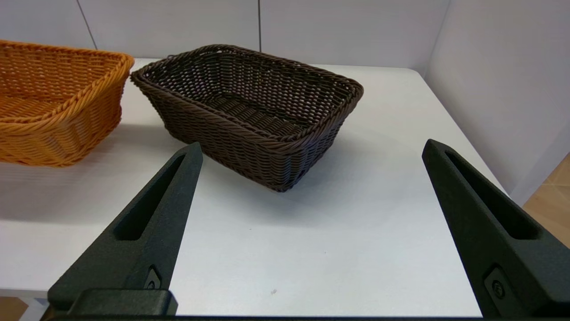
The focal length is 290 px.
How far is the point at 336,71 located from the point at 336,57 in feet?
0.110

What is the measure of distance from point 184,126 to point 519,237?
1.303 feet

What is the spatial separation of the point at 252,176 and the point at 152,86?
0.182 meters

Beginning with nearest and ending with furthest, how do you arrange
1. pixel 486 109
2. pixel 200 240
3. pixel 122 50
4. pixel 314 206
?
pixel 200 240 → pixel 314 206 → pixel 486 109 → pixel 122 50

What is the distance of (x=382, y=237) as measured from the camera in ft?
1.079

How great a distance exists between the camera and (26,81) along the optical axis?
0.491 m

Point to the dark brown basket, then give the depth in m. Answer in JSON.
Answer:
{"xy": [249, 107], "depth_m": 0.524}

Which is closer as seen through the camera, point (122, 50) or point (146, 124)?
point (146, 124)

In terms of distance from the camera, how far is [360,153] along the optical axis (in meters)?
0.453

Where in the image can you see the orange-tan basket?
[54,107]

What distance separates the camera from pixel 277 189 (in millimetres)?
375

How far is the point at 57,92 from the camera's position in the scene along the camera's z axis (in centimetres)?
48.6

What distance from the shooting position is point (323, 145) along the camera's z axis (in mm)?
387

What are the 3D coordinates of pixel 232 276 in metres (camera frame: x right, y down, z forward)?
(-0.054, 0.115, 0.290)

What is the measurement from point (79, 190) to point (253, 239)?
25.1cm

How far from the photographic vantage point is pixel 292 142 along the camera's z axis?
308mm

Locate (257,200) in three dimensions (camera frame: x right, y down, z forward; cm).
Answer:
(-3.6, 4.9, 37.1)

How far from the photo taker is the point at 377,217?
35.2 centimetres

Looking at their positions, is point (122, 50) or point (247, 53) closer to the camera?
point (247, 53)
